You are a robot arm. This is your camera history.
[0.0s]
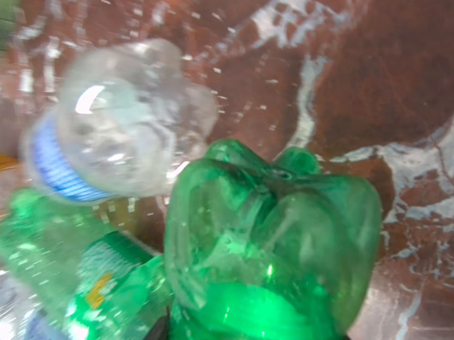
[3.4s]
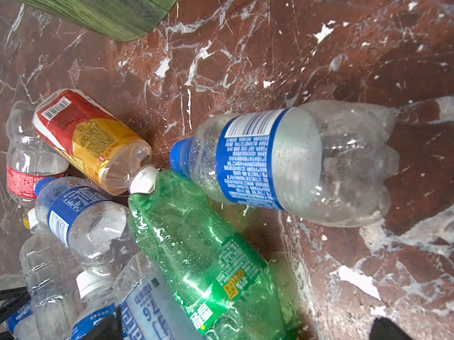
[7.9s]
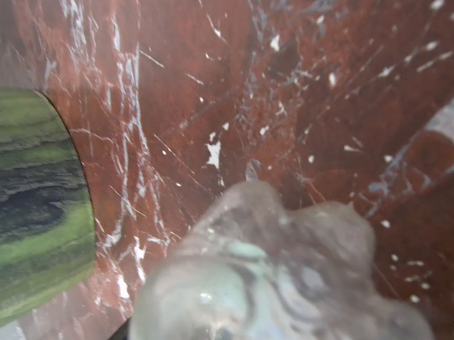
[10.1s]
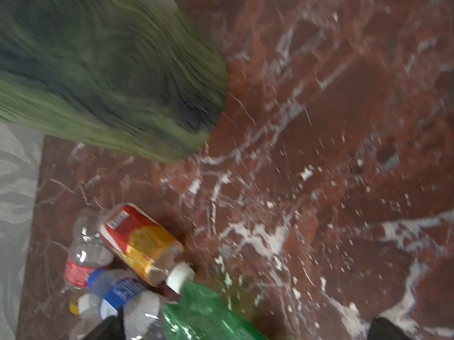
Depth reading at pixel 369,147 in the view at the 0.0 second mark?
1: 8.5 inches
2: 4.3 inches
2
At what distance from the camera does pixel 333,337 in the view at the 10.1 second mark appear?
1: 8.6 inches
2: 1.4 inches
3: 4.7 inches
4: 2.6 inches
1
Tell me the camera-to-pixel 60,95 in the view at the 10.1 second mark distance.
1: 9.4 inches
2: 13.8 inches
1
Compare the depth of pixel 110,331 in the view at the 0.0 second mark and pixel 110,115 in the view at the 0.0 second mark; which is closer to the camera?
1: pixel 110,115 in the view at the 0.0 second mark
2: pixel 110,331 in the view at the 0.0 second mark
1
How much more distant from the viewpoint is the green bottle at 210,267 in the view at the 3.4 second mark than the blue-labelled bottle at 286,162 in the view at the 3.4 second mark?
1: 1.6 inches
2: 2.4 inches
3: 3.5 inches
1
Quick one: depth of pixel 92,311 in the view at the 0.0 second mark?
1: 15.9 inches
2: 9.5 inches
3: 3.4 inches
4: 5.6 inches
4
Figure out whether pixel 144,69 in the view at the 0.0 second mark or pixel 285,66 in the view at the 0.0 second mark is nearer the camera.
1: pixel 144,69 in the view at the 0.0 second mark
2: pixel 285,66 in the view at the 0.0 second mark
1
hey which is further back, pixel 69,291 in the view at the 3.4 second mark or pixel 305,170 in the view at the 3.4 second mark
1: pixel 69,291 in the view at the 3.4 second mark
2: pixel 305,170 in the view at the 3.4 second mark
1
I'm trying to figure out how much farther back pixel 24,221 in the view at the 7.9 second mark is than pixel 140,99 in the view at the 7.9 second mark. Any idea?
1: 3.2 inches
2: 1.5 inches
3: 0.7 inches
2
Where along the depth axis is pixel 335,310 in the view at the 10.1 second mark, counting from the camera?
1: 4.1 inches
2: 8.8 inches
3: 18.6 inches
2
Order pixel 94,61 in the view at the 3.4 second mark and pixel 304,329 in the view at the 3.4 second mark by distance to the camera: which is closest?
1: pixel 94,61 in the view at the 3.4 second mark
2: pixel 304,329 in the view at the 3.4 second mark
2
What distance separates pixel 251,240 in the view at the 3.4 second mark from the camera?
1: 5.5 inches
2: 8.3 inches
2
